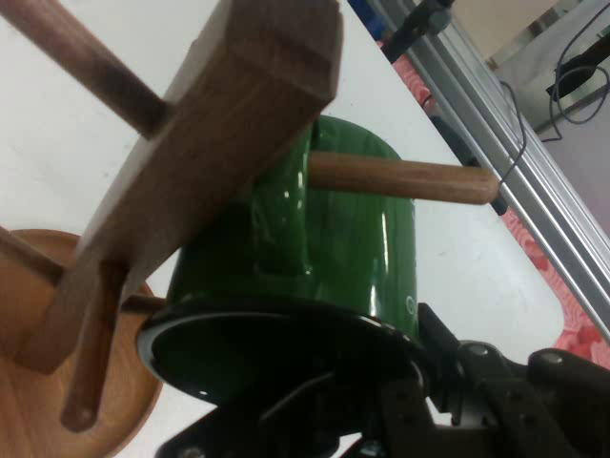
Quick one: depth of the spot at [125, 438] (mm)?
343 millimetres.
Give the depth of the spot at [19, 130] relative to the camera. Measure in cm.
39.8 centimetres.
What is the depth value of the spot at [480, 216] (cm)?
60.7 centimetres.
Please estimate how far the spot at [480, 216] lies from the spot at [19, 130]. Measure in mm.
436 millimetres.
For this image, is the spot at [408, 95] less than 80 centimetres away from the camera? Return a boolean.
True
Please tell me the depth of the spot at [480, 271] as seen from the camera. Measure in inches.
22.7 inches.
